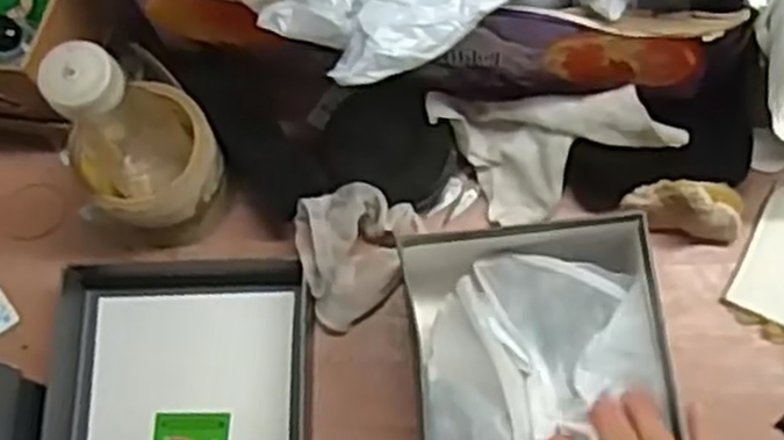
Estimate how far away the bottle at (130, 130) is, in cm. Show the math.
Edge pixels: (91, 42), (170, 245)
Physical size: about 13.5 cm
Size in the image = sqrt((170 - 91)^2 + (245 - 42)^2) = 218 px
Focal length: about 930 px
Distance = focal length * physical size / size in the image = 930 * 13.5 / 218 = 57.6 cm
